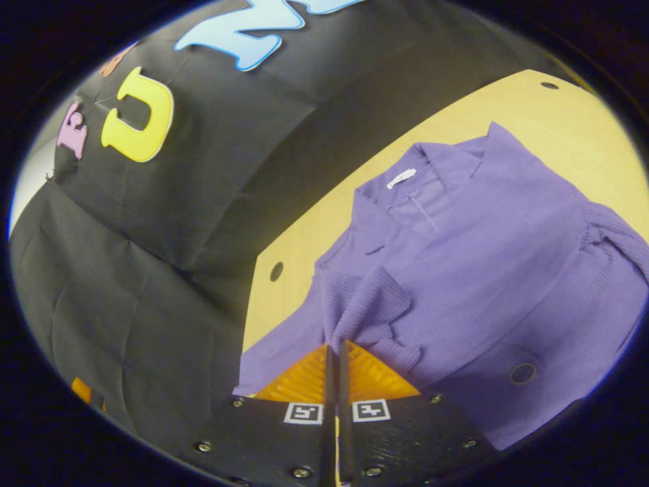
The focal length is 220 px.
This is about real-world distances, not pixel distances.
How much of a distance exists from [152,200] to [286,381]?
77.4 centimetres

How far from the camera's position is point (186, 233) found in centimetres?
67.0

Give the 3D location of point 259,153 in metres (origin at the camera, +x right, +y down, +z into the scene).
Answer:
(-0.155, -0.244, 0.459)

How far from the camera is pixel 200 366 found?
2.456 ft

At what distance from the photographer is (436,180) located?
27.4 centimetres

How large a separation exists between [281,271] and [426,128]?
52.6 cm

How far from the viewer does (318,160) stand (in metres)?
0.479

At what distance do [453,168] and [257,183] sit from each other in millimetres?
457

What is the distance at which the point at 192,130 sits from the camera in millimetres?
392

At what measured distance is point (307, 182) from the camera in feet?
1.736

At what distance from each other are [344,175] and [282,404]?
20.69 inches

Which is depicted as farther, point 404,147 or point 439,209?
point 404,147

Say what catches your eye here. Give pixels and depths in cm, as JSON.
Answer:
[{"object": "garment", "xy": [481, 270], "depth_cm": 16.1}]

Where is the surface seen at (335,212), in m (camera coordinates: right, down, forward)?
(0.024, -0.079, 0.474)

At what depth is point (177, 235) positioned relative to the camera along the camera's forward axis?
675mm

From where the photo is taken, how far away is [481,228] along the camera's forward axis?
0.591 ft

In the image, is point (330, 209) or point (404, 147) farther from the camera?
point (330, 209)

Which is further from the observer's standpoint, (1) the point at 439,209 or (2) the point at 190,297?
(2) the point at 190,297
